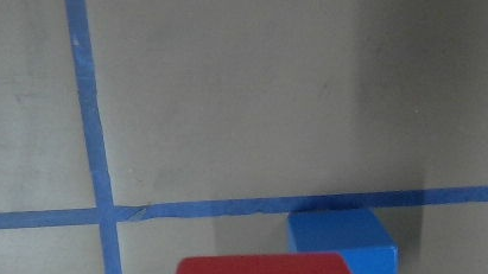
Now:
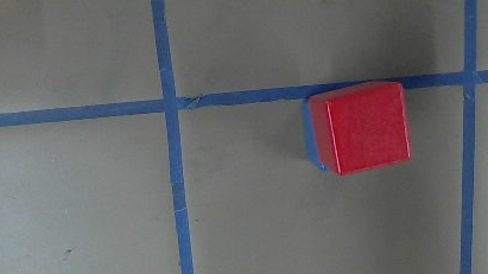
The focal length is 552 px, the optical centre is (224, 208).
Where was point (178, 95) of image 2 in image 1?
[117, 203]
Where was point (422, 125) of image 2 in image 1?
[446, 249]
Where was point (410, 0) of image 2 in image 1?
[449, 89]
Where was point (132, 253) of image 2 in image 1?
out of view
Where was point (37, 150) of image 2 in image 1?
out of view
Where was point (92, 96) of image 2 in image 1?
out of view
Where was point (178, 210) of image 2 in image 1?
out of view
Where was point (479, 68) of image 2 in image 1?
out of view
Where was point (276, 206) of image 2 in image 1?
out of view
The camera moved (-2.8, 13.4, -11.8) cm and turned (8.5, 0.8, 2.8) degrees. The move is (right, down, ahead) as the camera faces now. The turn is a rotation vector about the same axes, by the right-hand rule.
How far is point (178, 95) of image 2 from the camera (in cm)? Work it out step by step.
Same point in image 1: (117, 203)
Lens distortion: small
Corrected for the turn = (117, 203) rotated by (-8.5, -0.8, -2.8) degrees = (110, 291)
Disparity in y = 291 − 95 = 196 px
Pixels from centre = 291 − 208 = 83 px
Depth = (focal length × move down − pixels from centre × move ahead) ÷ disparity = (552 × 13.4 − 83 × (-11.8)) ÷ 196 = (7396.8 − (-979.4)) ÷ 196 = 8376.2 ÷ 196 = 42.7 cm
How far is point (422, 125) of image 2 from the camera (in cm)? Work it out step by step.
Same point in image 1: (446, 249)
Lens distortion: small
Corrected for the turn = (446, 249) rotated by (-8.5, -0.8, -2.8) degrees = (445, 321)
Disparity in y = 321 − 125 = 196 px
Pixels from centre = 321 − 208 = 113 px
Depth = (focal length × move down − pixels from centre × move ahead) ÷ disparity = (552 × 13.4 − 113 × (-11.8)) ÷ 196 = (7396.8 − (-1333.4)) ÷ 196 = 8730.2 ÷ 196 = 44.5 cm
